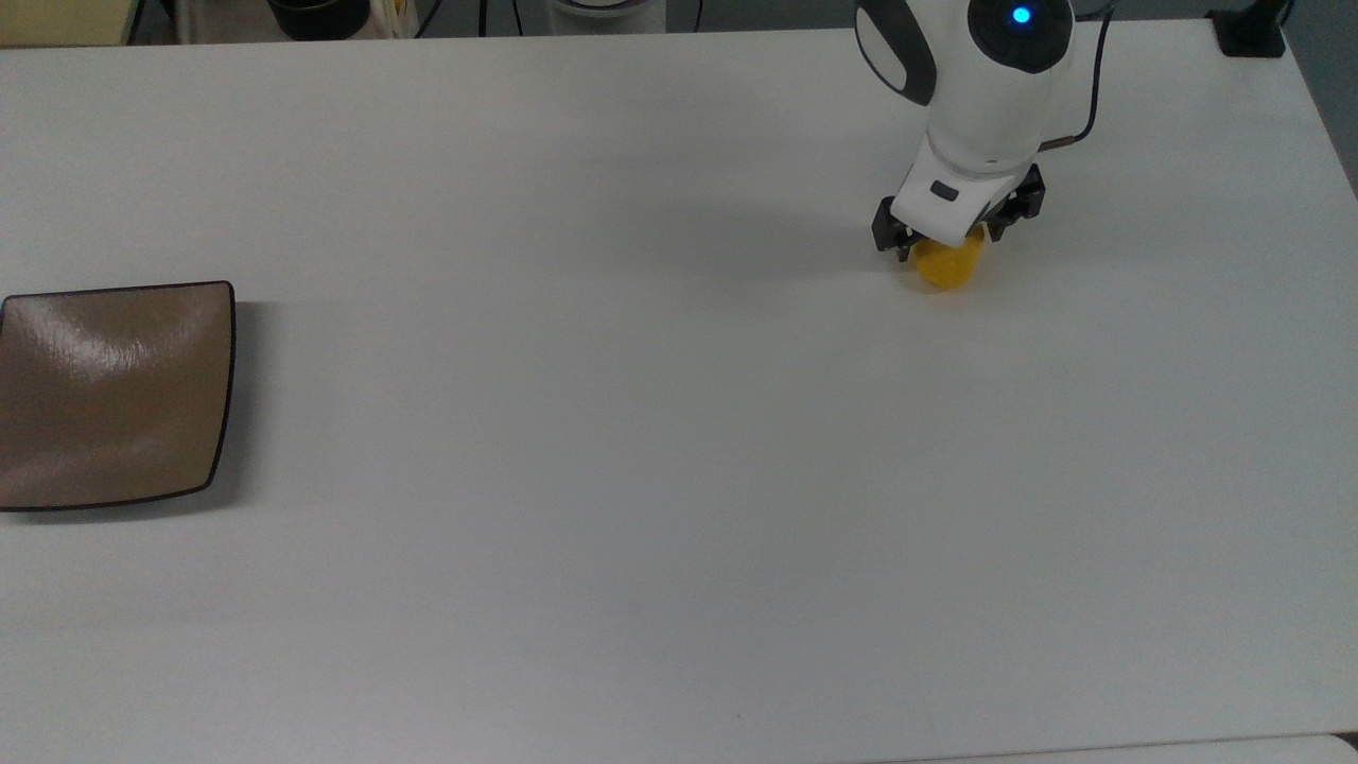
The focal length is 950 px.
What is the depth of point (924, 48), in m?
0.674
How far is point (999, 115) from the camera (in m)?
0.657
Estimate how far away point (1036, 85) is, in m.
0.633
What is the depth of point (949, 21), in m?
0.639
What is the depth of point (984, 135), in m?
0.684
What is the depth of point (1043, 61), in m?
0.622
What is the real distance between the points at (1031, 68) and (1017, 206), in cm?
28.9
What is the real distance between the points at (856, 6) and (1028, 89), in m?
0.153
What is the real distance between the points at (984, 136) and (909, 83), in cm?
6.9
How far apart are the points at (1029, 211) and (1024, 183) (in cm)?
4.7
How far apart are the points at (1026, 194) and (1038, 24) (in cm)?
25.5
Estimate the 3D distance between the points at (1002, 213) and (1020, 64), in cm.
27.5
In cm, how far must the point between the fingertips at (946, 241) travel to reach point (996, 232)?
4.8
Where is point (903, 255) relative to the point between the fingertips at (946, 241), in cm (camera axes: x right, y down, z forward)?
-4.7, 1.6, -1.5
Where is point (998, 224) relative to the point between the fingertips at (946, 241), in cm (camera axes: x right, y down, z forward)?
4.1, -1.1, -3.4
